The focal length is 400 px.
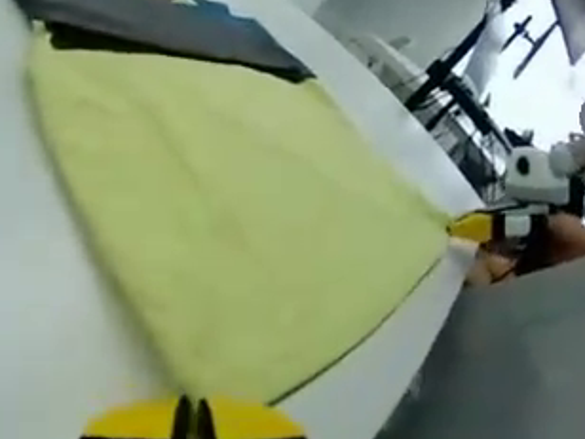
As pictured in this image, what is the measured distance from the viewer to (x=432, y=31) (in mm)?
4618

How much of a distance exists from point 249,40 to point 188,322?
0.368 m

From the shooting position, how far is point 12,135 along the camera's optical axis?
0.482 feet

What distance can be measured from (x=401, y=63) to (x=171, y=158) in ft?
7.822

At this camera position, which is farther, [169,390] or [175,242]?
[175,242]

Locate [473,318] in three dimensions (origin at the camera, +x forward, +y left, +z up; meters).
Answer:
(0.363, -0.186, -0.093)

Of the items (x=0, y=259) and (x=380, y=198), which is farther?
(x=380, y=198)

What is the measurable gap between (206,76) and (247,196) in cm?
13.6

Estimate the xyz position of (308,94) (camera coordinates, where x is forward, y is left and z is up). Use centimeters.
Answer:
(43.9, -2.3, 14.0)

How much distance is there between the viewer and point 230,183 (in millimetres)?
220

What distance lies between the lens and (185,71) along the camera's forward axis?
28.4 centimetres

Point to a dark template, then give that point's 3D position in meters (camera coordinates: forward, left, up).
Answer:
(133, 2), at (0.314, 0.136, 0.206)

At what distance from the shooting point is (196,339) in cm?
14.3

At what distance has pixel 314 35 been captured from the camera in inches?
31.43

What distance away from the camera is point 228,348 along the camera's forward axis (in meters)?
0.149

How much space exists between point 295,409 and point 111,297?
9.1 centimetres

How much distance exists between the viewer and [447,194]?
0.603m

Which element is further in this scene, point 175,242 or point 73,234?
point 175,242
